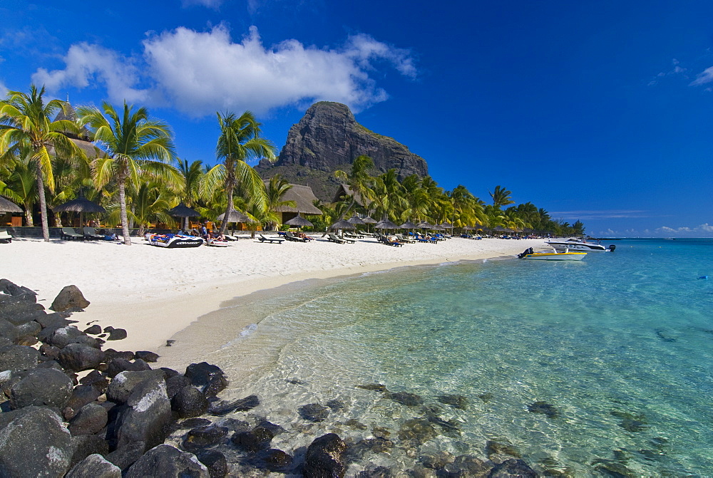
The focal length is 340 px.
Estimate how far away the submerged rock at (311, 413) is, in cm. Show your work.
Endpoints: (298, 412), (328, 412)
Real size ≈ 32.6 cm
Size in the image = 328 − 298 = 30 px
Distance from the camera = focal length × real size ÷ size in the image = 340 × 32.6 ÷ 30 = 369.5 cm
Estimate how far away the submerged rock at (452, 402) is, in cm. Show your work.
Endpoints: (437, 398), (466, 403)
Real size ≈ 35.3 cm
Size in the image = √((466 − 437)² + (403 − 398)²) = 29 px
Distance from the camera = focal length × real size ÷ size in the image = 340 × 35.3 ÷ 29 = 413.9 cm
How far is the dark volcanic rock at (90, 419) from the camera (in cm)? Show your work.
Endpoints: (70, 421), (107, 421)
Real size ≈ 33.6 cm
Size in the image = 107 − 70 = 37 px
Distance from the camera = focal length × real size ÷ size in the image = 340 × 33.6 ÷ 37 = 308.8 cm
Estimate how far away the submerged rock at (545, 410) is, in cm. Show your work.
Endpoints: (527, 405), (558, 415)
Real size ≈ 38.1 cm
Size in the image = √((558 − 527)² + (415 − 405)²) = 33 px
Distance from the camera = focal length × real size ÷ size in the image = 340 × 38.1 ÷ 33 = 392.5 cm
